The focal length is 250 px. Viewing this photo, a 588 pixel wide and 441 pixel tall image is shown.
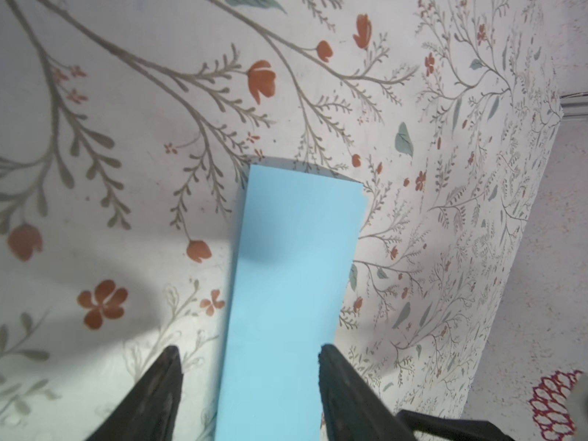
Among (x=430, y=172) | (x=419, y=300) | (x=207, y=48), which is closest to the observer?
(x=207, y=48)

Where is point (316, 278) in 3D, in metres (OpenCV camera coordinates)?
(0.012, 0.033, 0.155)

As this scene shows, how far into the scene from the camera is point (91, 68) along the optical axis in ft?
0.215

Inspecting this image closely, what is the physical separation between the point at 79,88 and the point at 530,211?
2.367 feet

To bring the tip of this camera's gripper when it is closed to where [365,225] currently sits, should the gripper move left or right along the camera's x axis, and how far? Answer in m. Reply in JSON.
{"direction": "right", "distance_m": 0.065}

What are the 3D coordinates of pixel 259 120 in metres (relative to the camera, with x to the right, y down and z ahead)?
(-0.017, -0.042, 0.109)

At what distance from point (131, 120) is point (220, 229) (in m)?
0.052

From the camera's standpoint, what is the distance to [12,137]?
5.6 centimetres

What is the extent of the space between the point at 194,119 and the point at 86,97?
0.034m

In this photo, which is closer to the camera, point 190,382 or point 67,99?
point 67,99

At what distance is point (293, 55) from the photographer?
0.115 meters

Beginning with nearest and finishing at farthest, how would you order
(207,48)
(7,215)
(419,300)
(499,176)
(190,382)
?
(7,215) < (207,48) < (190,382) < (419,300) < (499,176)

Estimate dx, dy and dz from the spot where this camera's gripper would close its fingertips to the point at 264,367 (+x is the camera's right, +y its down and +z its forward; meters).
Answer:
(-0.001, 0.029, 0.049)

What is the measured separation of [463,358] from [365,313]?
15.33 inches

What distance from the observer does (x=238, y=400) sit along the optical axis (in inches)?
5.30

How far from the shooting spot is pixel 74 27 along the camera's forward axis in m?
0.061

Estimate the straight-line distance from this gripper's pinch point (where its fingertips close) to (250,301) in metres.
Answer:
0.034

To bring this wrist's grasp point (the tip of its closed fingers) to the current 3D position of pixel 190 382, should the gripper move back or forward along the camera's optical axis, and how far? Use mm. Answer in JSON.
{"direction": "forward", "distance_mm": 20}

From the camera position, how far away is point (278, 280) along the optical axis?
0.133 meters

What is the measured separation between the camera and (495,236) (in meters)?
0.440

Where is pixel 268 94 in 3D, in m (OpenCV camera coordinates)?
(-0.012, -0.053, 0.110)

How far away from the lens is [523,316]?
0.608 meters

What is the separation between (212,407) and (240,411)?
0.019 m

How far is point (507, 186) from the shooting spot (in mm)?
416

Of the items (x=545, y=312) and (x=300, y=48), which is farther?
(x=545, y=312)

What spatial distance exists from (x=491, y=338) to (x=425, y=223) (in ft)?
1.784
